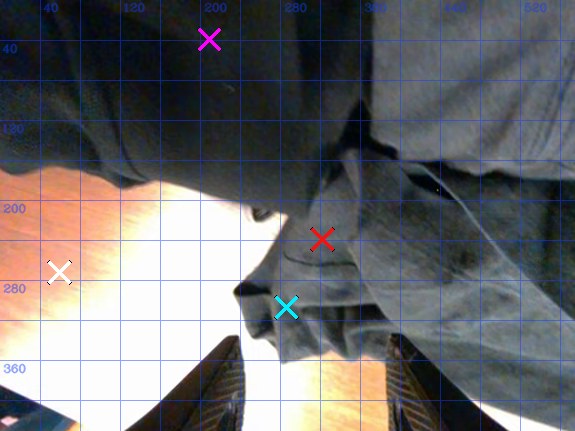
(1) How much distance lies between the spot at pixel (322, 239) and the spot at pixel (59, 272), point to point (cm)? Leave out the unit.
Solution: 25.6
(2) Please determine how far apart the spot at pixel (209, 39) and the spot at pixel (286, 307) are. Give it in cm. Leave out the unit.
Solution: 14.1
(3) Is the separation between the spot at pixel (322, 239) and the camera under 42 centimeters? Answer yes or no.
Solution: Yes
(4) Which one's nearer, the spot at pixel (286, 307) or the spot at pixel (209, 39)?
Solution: spot at pixel (209, 39)
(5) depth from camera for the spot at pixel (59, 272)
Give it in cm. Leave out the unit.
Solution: 33.0
